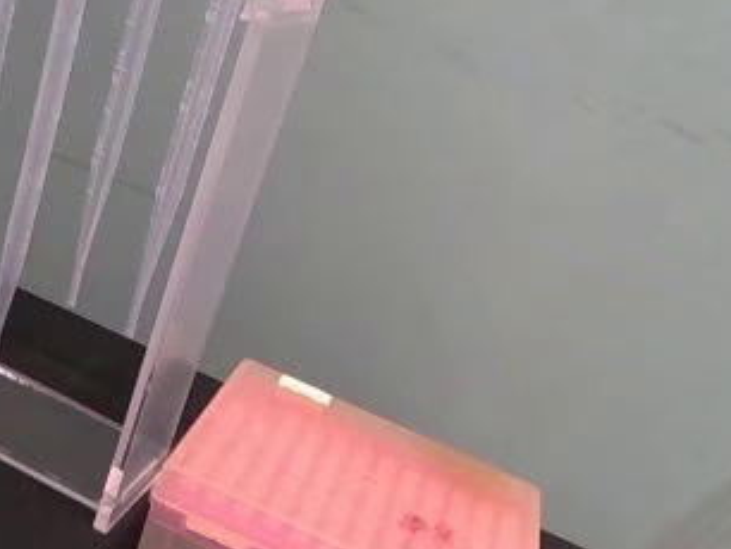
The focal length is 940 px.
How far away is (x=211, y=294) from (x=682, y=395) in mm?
506

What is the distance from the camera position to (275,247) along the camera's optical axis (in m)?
0.735

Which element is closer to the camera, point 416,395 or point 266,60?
point 266,60

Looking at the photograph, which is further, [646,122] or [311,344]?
[311,344]

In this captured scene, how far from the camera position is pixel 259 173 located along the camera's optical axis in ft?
0.962

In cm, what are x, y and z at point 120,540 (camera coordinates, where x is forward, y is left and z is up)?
(30.0, 8.1, -8.9)

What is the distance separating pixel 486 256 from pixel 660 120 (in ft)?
0.474

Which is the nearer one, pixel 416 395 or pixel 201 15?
pixel 201 15

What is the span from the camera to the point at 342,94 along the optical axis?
2.230 ft

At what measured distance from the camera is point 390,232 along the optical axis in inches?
28.36

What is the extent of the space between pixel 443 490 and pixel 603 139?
1.362 ft

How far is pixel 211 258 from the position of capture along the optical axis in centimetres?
28.8

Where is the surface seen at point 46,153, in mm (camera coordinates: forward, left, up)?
(287, 99, 38)

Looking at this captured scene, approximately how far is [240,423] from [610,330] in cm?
46.5

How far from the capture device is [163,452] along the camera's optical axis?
329mm

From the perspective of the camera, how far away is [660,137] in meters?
0.660

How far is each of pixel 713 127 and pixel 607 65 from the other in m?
0.078

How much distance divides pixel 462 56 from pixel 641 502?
37.0 cm

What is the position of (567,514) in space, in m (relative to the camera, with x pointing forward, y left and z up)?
(0.776, -0.161, -0.195)

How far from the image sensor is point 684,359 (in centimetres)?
71.0

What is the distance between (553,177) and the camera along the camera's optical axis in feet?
2.242

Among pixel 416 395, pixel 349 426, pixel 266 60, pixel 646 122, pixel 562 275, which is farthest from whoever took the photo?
pixel 416 395

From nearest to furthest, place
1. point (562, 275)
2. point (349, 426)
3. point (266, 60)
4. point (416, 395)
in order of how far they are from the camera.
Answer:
point (266, 60), point (349, 426), point (562, 275), point (416, 395)
